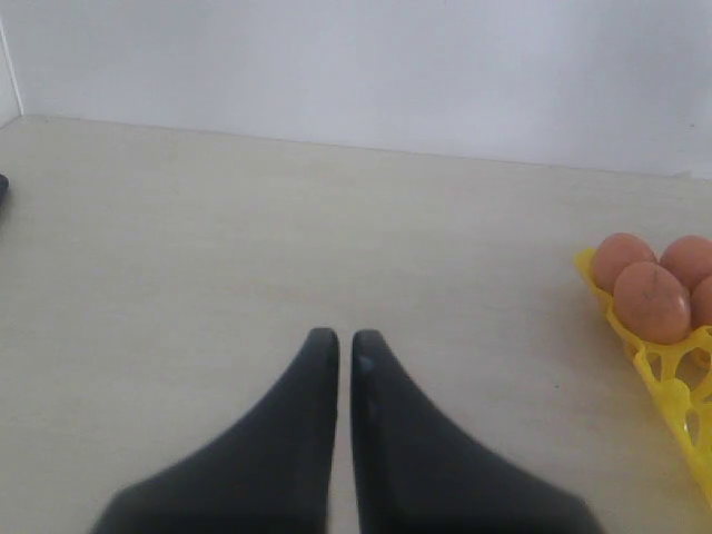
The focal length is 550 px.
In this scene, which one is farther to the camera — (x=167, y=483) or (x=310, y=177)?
(x=310, y=177)

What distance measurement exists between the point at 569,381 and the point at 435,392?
0.340ft

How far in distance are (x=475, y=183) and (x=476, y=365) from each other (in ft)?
0.93

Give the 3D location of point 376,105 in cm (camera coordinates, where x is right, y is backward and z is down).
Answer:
(2.7, -65.0, -16.3)

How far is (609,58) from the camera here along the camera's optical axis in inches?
23.32

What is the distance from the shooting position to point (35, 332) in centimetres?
39.0

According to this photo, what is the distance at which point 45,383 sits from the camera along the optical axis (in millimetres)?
352

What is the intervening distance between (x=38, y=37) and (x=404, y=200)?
0.48m

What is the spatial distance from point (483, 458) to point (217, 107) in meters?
0.66

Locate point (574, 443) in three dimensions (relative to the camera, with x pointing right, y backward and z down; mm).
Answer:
(131, -329, 120)

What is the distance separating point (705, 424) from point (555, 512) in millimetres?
324

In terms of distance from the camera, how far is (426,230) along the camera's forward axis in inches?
20.72

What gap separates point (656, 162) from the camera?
647 mm

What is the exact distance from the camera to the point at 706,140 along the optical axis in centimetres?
63.0

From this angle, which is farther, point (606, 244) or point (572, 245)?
point (572, 245)

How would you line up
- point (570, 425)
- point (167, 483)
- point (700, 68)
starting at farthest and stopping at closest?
point (700, 68), point (570, 425), point (167, 483)

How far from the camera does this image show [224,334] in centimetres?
39.5

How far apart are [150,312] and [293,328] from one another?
10.9cm

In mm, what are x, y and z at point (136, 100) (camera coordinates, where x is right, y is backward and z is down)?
(-272, -689, -177)

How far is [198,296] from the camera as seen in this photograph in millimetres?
430

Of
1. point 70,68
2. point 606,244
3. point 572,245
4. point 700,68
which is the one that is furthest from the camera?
point 70,68

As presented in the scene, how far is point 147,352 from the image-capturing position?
0.38 meters

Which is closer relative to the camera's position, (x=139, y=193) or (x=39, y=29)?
(x=139, y=193)
